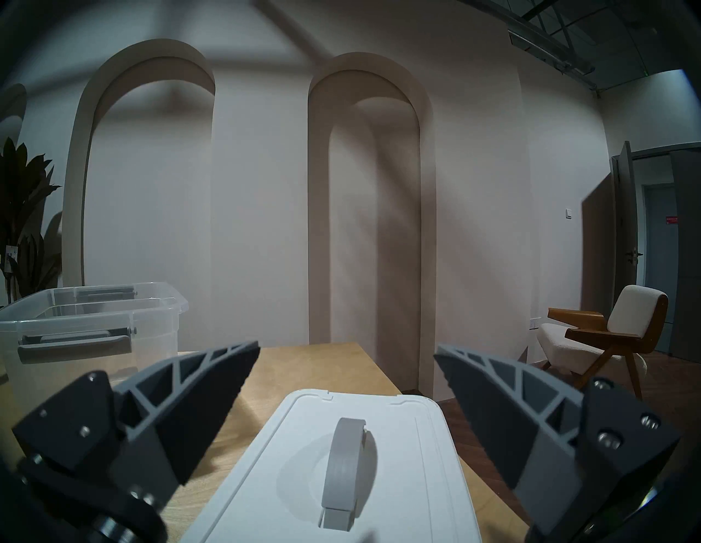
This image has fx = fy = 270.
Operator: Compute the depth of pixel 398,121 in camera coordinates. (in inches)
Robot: Depth: 67.7 inches.
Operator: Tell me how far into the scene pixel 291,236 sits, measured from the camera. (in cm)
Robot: 139.1 centimetres.
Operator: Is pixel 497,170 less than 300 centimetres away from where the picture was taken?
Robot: Yes.
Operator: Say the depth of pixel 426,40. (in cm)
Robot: Close to 154.8 centimetres.
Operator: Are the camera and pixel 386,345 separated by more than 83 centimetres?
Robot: Yes.
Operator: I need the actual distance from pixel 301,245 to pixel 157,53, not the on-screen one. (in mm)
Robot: I get 1467 millimetres.
